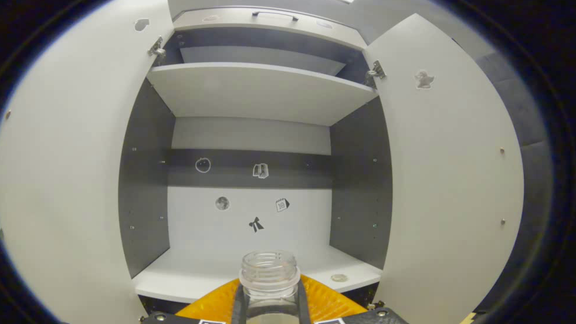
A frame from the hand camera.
Query: Give the 3D distance separating point (399, 79) and the bottle @ (270, 314). Tell me briefly.
Result: About 44.7 centimeters apart.
Query: Tell me the distance from the viewpoint to point (395, 165). Tell me briefly.
Result: 33.0 centimeters, roughly.
Query: Would the bottle @ (270, 314) be farther from the viewpoint than point (215, 195)? Return a boolean.
Result: False
Query: Which sits closer to the camera, point (395, 83) or point (252, 307), in this frame? Tell me briefly.
Result: Point (252, 307), I think.
Query: i need the depth for point (361, 133)
Tell me briefly.
Result: It's roughly 45.9 centimeters from the lens.
Query: Give me the direct distance from point (395, 165) to point (252, 307). Tell me briefly.
Result: It comes to 35.5 centimeters.
Query: Tell me if point (396, 98) is beyond 53 centimeters from the camera. Return a boolean.
Result: False
